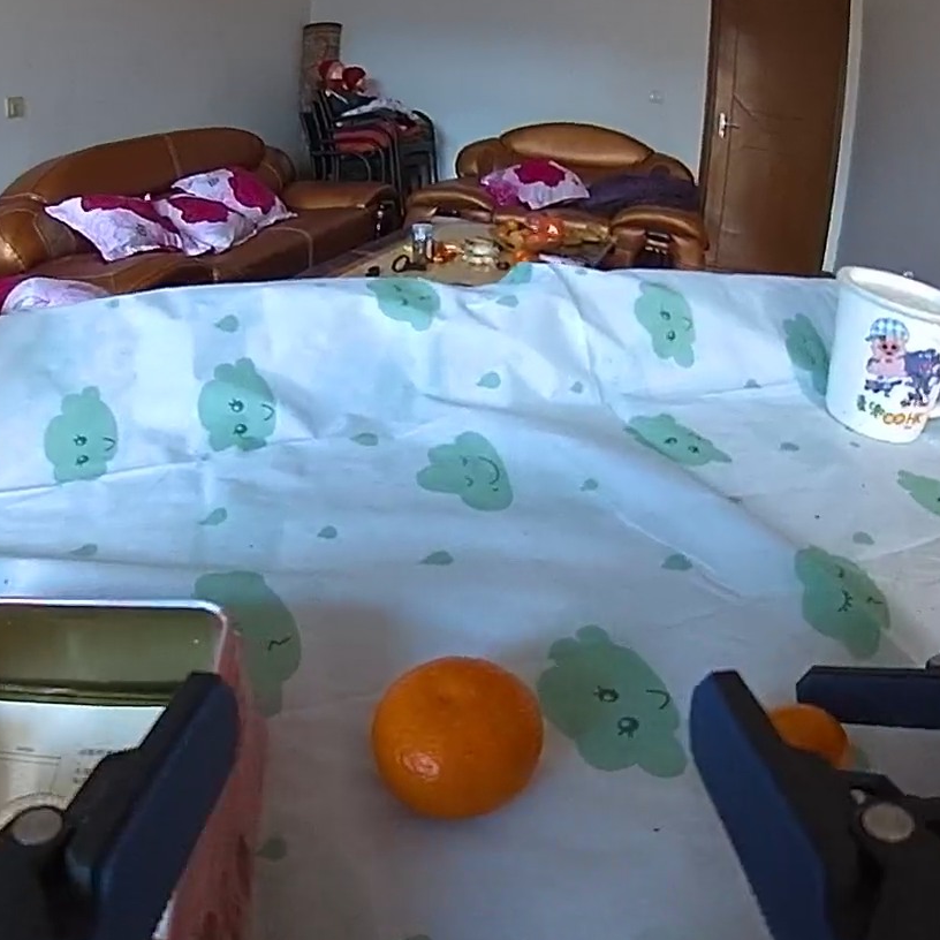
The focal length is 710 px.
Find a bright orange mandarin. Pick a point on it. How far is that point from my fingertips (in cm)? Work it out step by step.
Where the fingertips would meet: at (461, 680), depth ≈ 13.1 cm
Bright orange mandarin: at (454, 735), depth ≈ 17.3 cm
Ahead = object depth − fingertip depth = 17.3 − 13.1 = 4.2 cm
Right of the fingertips ≈ -0.2 cm
Down from the fingertips ≈ 2.6 cm
Distance = √(ahead² + right² + down²) = √(4.2² + (-0.2)² + 2.6²) = 4.9 cm
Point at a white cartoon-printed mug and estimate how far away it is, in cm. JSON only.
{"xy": [901, 345], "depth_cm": 36.6}
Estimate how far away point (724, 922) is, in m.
0.153
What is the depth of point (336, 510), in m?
0.315
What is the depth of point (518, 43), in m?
3.678
